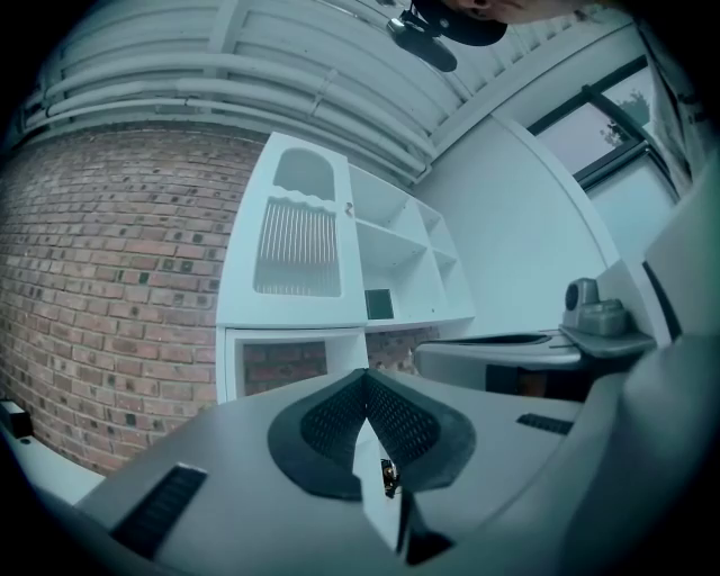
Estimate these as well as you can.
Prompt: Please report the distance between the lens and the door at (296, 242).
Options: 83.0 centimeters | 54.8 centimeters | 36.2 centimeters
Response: 36.2 centimeters

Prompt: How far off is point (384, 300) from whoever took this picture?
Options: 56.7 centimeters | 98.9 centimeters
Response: 56.7 centimeters

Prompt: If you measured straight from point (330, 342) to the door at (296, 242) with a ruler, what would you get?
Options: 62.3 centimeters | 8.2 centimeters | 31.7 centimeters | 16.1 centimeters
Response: 31.7 centimeters

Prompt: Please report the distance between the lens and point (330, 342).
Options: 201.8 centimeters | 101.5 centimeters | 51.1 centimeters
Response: 51.1 centimeters

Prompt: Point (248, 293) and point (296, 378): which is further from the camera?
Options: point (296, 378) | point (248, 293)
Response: point (296, 378)

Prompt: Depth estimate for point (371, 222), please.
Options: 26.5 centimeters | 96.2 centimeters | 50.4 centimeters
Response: 96.2 centimeters

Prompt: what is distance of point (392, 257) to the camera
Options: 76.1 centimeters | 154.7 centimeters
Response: 76.1 centimeters

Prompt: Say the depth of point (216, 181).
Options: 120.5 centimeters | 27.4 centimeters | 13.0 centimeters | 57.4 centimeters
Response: 57.4 centimeters

